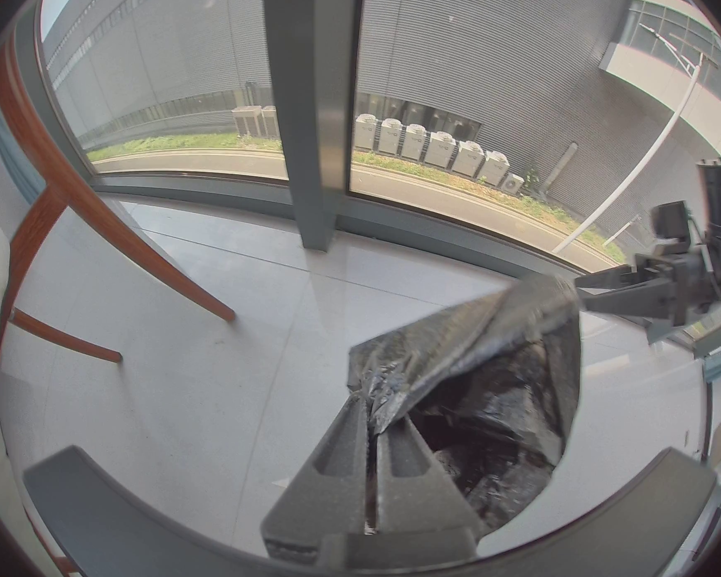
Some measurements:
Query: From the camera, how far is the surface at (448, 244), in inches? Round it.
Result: About 20 inches from the camera.
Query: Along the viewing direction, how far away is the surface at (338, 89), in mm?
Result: It's about 258 millimeters away.
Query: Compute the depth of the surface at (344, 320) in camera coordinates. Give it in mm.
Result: Looks like 443 millimeters.
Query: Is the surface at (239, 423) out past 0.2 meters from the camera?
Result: yes
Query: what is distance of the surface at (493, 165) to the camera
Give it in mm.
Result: Maybe 377 millimeters.
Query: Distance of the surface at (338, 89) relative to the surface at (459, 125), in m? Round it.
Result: My estimate is 0.24 meters.
